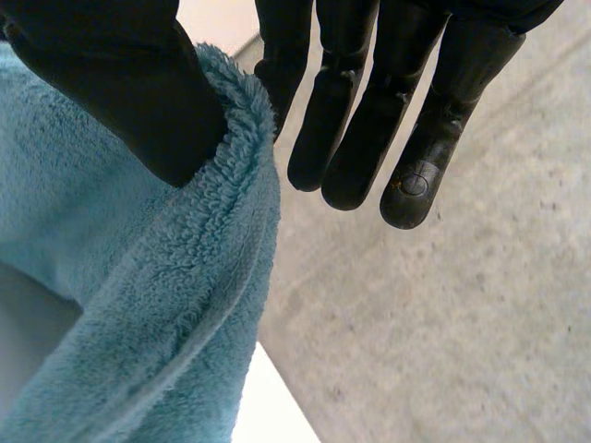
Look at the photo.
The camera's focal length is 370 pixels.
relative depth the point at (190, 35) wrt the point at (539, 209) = 8 in
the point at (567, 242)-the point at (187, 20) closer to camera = the point at (567, 242)
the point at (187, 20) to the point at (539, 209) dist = 31 in
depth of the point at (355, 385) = 26 in
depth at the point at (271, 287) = 30 in
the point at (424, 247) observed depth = 26 in
